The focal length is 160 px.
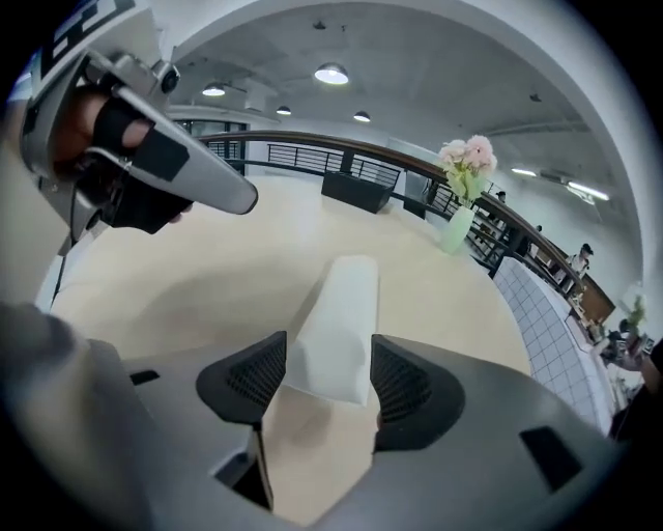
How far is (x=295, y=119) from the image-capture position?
14.287 ft

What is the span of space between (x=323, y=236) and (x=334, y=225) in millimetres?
62

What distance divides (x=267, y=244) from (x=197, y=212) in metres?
0.212

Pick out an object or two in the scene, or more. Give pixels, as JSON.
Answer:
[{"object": "case", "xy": [341, 310]}]

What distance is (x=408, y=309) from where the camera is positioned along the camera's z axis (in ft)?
0.607

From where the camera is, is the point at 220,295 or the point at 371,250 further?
the point at 371,250

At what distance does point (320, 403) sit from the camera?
0.303 ft

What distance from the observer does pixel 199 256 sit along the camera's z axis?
0.595 ft

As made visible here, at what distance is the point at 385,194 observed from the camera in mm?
458

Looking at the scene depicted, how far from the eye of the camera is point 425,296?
8.31 inches

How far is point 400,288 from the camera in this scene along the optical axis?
0.214 meters

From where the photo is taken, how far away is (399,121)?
11.649 feet

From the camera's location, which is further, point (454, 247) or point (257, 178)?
point (257, 178)

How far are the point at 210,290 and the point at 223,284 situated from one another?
0.016 meters

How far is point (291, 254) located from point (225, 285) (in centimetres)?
10.0

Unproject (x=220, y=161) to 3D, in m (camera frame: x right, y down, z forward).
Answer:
(-0.059, -0.054, 0.067)

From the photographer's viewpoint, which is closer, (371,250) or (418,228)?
(371,250)

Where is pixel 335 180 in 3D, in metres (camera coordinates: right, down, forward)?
(0.023, -0.251, 0.463)
